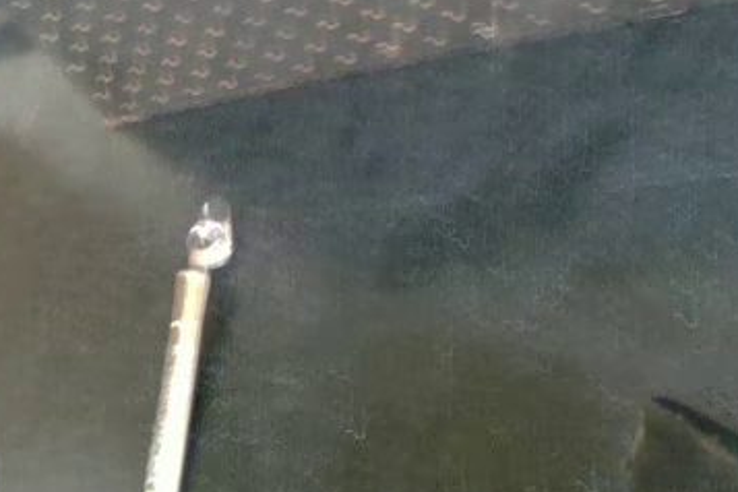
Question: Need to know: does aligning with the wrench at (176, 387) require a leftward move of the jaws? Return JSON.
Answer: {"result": true}

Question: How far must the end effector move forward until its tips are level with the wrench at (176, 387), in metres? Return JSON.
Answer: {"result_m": 0.177}

